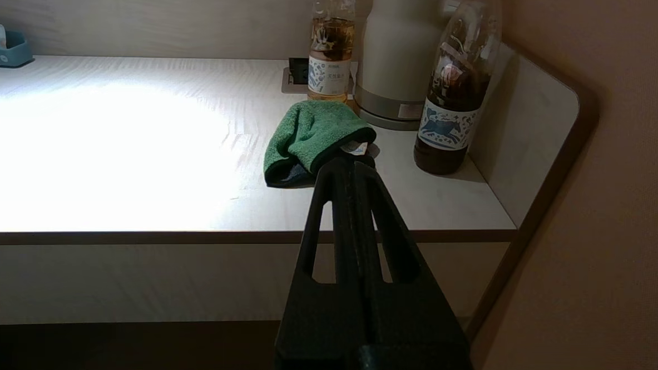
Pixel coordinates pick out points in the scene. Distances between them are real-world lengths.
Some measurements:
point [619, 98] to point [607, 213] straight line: 10 cm
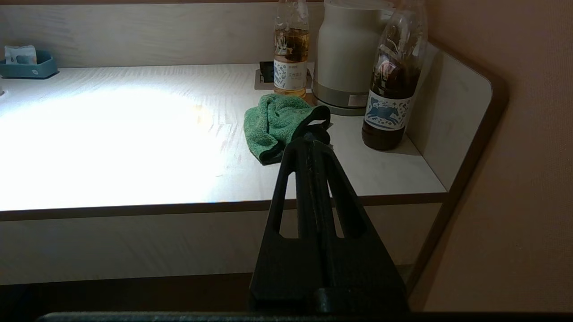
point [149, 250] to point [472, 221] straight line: 45 cm
